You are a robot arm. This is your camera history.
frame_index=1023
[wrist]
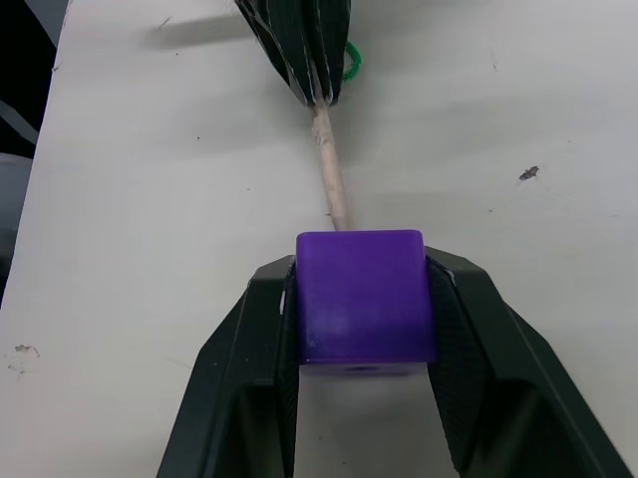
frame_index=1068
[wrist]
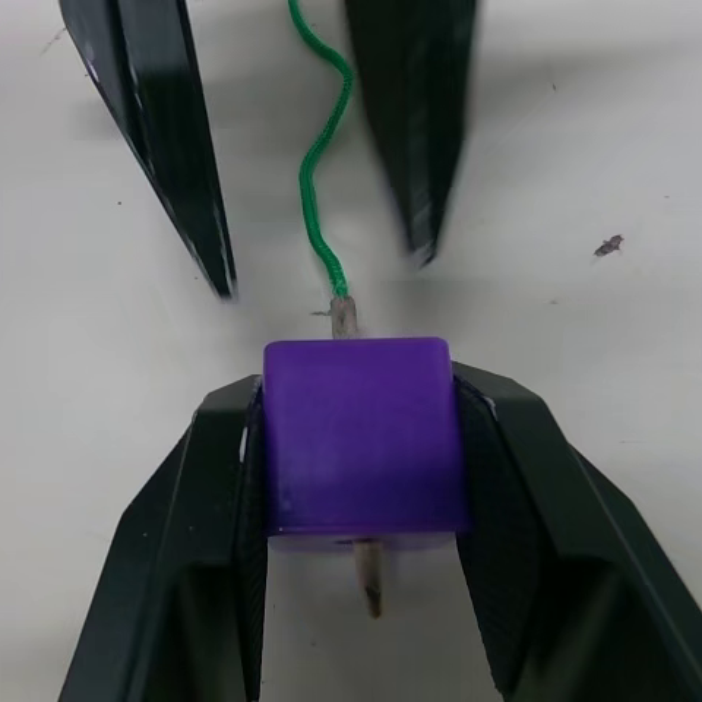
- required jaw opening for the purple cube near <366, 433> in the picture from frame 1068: 2.7cm
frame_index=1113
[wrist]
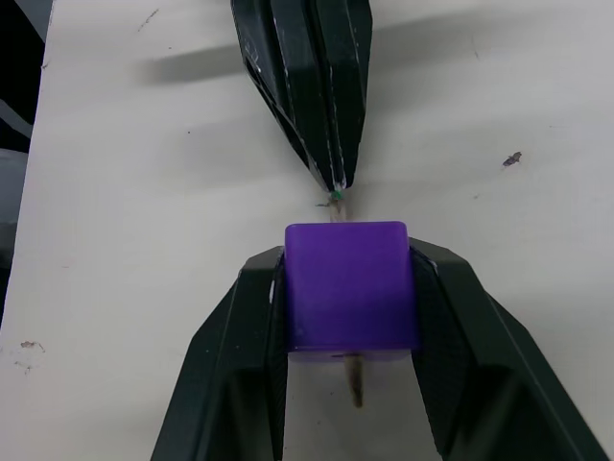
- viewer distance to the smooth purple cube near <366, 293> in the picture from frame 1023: 8.0cm
